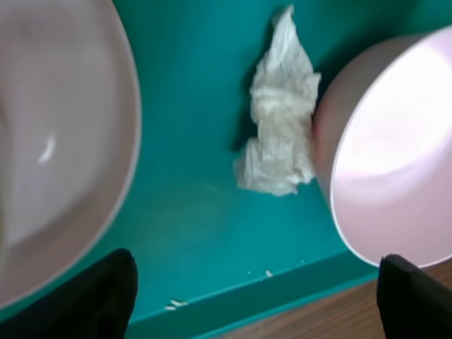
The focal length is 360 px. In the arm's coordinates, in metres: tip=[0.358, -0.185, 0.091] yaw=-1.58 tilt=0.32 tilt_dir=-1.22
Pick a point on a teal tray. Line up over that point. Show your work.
Teal tray: pixel (209, 233)
Going straight down, the gripper lands at: (202, 149)
Error right in the image ≈ 0.001 m
Error up in the image ≈ -0.050 m
Image right, in the arm's axes = (cos(yaw), sin(yaw)) = (cos(-1.58), sin(-1.58)) = (-0.009, -1.000)
Image up, in the arm's axes = (-sin(yaw), cos(yaw)) = (1.000, -0.009)
Move = error right × image right + error up × image up = 0.001 × (-0.009, -1.000) + (-0.050) × (1.000, -0.009) = (-0.050, -0.001) m
Goal = tip + move = (0.358, -0.185) + (-0.050, -0.001) = (0.308, -0.186) m
Distance to move = √((-0.050)² + (-0.001)²) = 0.050 m
Lined up before the move (within 0.02 m)? 0.050 ≥ 0.02, so no
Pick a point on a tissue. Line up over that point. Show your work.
Tissue: pixel (273, 163)
Going straight down, the gripper lands at: (202, 149)
Error right in the image ≈ 0.028 m
Error up in the image ≈ -0.001 m
Image right, in the arm's axes = (cos(yaw), sin(yaw)) = (cos(-1.58), sin(-1.58)) = (-0.009, -1.000)
Image up, in the arm's axes = (-sin(yaw), cos(yaw)) = (1.000, -0.009)
Move = error right × image right + error up × image up = 0.028 × (-0.009, -1.000) + (-0.001) × (1.000, -0.009) = (-0.001, -0.028) m
Goal = tip + move = (0.358, -0.185) + (-0.001, -0.028) = (0.357, -0.213) m
Distance to move = √((-0.001)² + (-0.028)²) = 0.028 m
Lined up before the move (within 0.02 m)? 0.028 ≥ 0.02, so no
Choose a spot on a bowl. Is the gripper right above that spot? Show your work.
Bowl: pixel (435, 116)
Going straight down, the gripper lands at: (202, 149)
Error right in the image ≈ 0.129 m
Error up in the image ≈ 0.010 m
Image right, in the arm's axes = (cos(yaw), sin(yaw)) = (cos(-1.58), sin(-1.58)) = (-0.009, -1.000)
Image up, in the arm's axes = (-sin(yaw), cos(yaw)) = (1.000, -0.009)
Move = error right × image right + error up × image up = 0.129 × (-0.009, -1.000) + 0.010 × (1.000, -0.009) = (0.009, -0.129) m
Goal = tip + move = (0.358, -0.185) + (0.009, -0.129) = (0.367, -0.314) m
Distance to move = √(0.009² + (-0.129)²) = 0.129 m
Lined up (within 0.02 m)? 0.129 ≥ 0.02, so no
